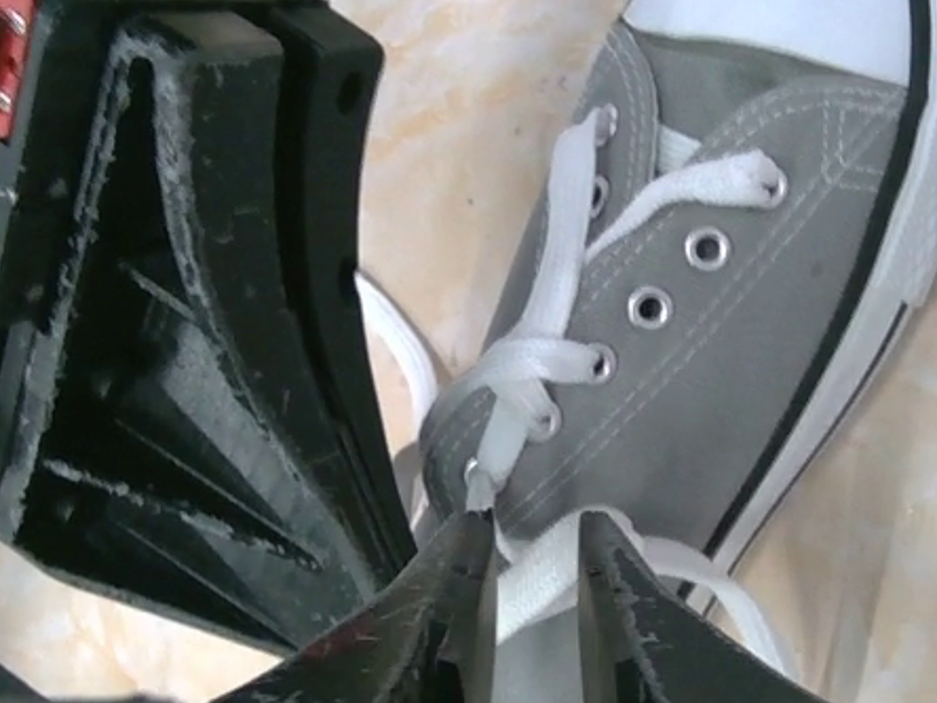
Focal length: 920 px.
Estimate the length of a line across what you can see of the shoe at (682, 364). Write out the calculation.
True span ≈ 8.0 cm
Edge pixels: (504, 298), (836, 421)
Apparent span = √((836 - 504)² + (421 - 298)²) = 354 px
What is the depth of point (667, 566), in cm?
19.0
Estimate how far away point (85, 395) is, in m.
0.15
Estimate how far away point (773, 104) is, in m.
0.18
